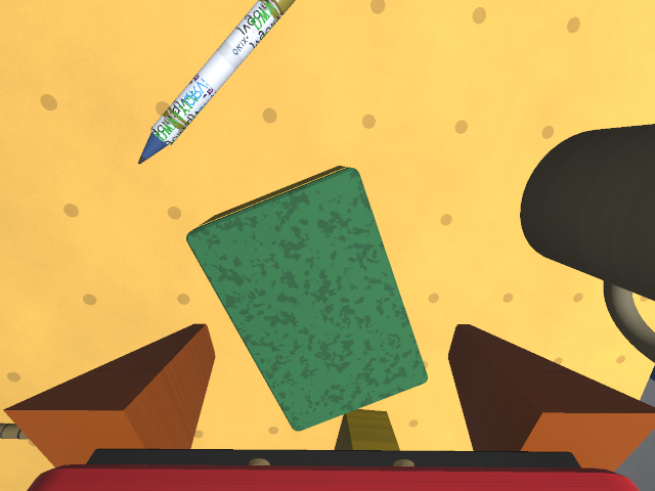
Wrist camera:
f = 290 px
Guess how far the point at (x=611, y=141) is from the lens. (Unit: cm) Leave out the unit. 11.2
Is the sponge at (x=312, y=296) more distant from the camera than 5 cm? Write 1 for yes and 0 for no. 1
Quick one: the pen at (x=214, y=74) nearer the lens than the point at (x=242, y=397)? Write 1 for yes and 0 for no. 1
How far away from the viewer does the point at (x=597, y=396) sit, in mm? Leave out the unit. 71
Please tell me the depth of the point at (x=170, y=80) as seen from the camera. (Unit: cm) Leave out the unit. 11.3
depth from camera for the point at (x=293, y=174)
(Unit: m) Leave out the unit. 0.128
